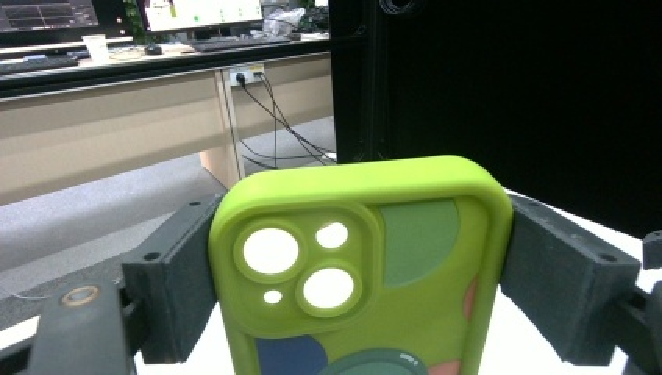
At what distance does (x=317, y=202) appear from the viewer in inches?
3.14

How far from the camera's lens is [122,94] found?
1.300 m

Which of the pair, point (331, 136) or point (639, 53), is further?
point (331, 136)

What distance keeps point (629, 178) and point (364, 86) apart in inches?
35.59

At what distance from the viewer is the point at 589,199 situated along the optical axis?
3.168 feet

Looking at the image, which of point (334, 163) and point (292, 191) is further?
point (334, 163)

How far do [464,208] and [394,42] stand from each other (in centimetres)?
134.6

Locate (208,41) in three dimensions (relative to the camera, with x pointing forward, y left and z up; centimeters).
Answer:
(166.3, 60.1, 72.4)

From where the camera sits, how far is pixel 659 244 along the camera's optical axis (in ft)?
0.739

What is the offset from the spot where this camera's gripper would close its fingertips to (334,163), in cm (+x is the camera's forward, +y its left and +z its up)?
(195.4, -1.9, 15.9)

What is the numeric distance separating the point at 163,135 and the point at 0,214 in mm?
1114

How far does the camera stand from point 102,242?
1.558 metres

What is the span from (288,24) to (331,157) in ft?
2.571

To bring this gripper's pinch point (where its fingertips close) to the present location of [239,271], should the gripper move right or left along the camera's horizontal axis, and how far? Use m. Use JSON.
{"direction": "left", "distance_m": 0.032}

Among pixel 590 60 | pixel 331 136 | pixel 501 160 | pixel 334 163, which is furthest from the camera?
pixel 331 136

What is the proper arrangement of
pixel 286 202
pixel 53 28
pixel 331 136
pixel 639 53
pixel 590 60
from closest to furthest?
pixel 286 202
pixel 639 53
pixel 590 60
pixel 53 28
pixel 331 136

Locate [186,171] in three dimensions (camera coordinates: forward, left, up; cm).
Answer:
(215.9, 91.8, 10.9)

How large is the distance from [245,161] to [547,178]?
1619mm

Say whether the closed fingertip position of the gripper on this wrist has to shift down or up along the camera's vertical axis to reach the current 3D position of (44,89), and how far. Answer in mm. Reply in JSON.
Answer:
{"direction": "up", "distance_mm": 240}

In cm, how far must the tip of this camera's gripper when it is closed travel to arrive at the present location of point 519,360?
26.5

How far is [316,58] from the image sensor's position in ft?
5.610

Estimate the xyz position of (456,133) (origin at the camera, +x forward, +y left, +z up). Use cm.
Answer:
(124.1, -46.4, 20.0)

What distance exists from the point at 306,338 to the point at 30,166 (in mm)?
1564

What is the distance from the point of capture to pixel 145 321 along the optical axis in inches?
2.69

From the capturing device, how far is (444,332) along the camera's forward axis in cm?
9.8

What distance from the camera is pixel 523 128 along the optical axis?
104.1 cm

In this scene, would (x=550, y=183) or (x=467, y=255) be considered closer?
(x=467, y=255)
